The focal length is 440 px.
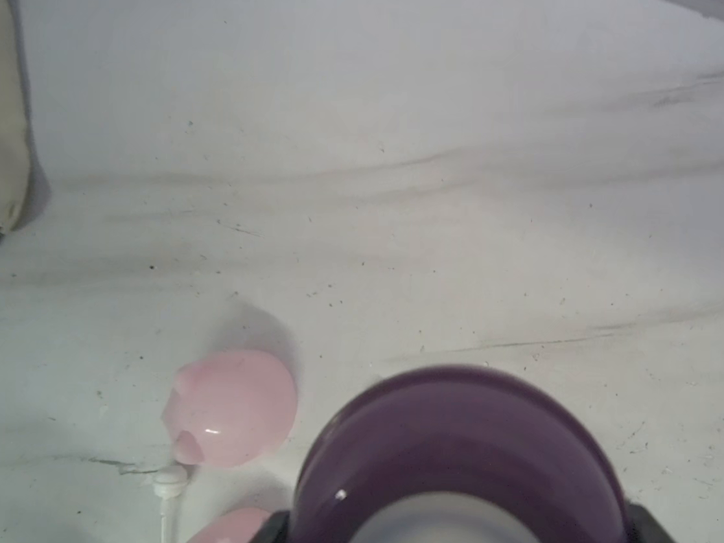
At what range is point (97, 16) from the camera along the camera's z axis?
16.33 inches

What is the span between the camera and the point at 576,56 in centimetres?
29.0

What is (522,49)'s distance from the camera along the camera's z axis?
0.302m

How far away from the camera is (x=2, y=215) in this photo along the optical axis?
37.7 cm

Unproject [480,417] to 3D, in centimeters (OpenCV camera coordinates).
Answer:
(2.0, 2.3, 7.1)

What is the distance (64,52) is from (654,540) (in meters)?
0.495

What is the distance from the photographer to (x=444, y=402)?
7.3 centimetres

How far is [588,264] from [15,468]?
1.335ft

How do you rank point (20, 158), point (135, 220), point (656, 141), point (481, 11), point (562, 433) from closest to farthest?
1. point (562, 433)
2. point (656, 141)
3. point (481, 11)
4. point (135, 220)
5. point (20, 158)

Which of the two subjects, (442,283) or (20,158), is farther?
(20,158)

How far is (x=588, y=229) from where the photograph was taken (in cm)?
26.5

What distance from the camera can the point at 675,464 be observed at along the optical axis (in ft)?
0.735

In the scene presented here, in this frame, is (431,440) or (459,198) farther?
(459,198)

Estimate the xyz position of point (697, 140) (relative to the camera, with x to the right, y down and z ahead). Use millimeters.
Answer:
(224, -82, 254)

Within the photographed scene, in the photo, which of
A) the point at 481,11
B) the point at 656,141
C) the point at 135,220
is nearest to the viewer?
the point at 656,141

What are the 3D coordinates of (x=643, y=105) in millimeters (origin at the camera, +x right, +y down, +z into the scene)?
(193, -107, 269)

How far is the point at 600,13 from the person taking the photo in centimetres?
29.0

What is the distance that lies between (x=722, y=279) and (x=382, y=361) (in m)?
0.224

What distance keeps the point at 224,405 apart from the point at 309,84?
0.220 meters

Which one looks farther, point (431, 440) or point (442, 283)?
point (442, 283)

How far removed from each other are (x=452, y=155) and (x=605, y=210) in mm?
111

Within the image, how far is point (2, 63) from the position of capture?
0.418 m

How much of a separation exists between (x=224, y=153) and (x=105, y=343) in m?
0.150
